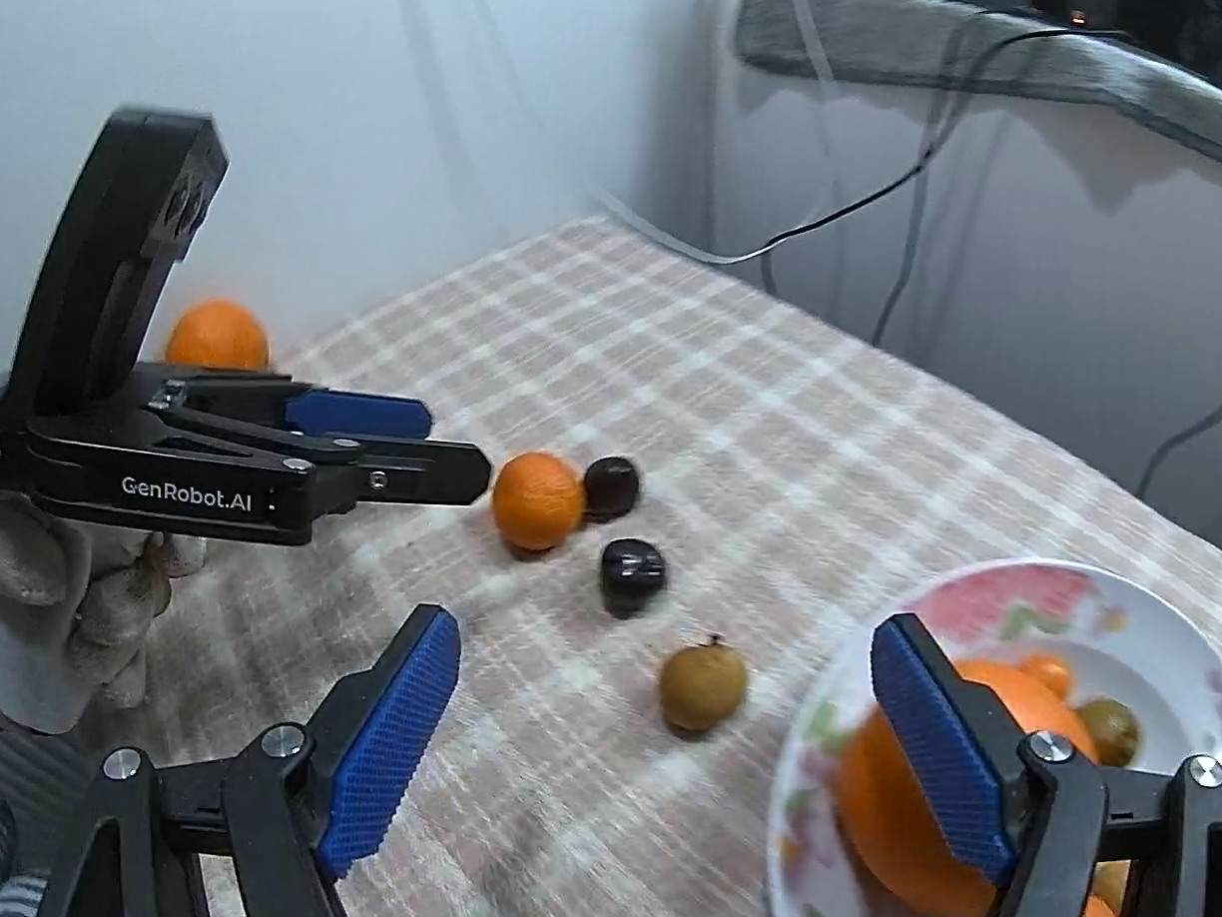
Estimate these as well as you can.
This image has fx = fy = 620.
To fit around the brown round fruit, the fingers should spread 2.9 cm.
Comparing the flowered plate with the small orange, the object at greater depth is the small orange.
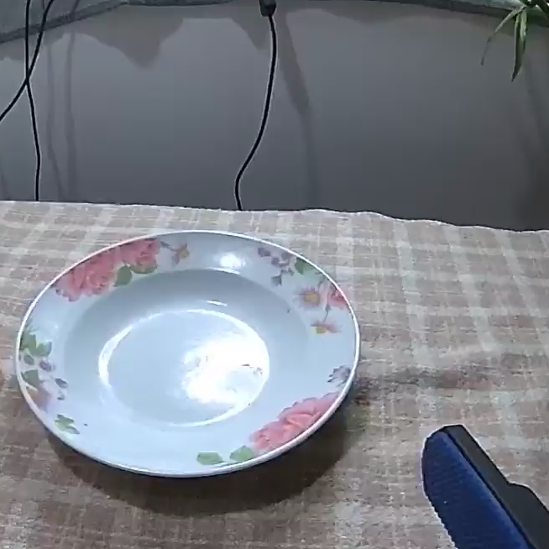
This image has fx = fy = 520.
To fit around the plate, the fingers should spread 17.4 cm.
